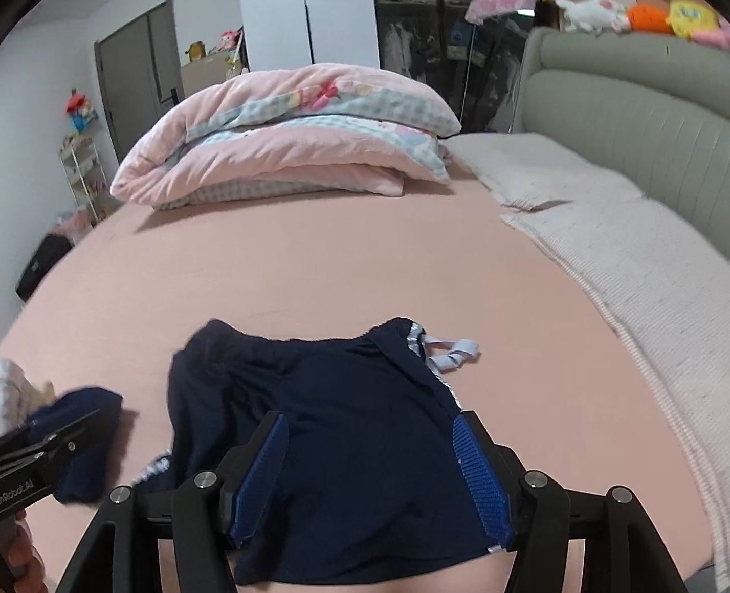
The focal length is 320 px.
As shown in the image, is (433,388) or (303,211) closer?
(433,388)

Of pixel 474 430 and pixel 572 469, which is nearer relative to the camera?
pixel 474 430

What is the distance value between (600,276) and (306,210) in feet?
2.070

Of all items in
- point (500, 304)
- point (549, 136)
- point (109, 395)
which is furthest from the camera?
point (549, 136)

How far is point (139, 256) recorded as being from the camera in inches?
27.38

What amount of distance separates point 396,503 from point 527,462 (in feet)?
0.430

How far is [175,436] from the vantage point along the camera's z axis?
255 millimetres

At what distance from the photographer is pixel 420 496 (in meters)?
0.215

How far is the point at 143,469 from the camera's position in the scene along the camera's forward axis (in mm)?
253

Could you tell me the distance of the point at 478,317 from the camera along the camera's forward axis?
0.397m

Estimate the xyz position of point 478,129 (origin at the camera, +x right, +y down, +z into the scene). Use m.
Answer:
(0.759, -1.175, 1.866)

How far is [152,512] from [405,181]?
878mm

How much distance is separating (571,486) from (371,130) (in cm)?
76.1

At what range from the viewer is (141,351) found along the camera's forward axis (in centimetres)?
40.7

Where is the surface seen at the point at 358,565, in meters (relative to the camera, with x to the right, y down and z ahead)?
(-0.006, 0.202, 0.176)

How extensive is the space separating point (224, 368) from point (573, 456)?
0.392 m

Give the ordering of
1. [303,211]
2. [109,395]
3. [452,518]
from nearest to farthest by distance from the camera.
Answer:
[452,518] → [109,395] → [303,211]

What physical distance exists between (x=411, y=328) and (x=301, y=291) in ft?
0.660

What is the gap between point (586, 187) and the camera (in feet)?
2.038

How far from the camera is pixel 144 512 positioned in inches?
2.37

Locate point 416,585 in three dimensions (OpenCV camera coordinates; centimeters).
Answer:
(3.9, 22.2, 16.7)

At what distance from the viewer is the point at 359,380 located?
31.9 centimetres

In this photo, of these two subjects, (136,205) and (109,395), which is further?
(136,205)
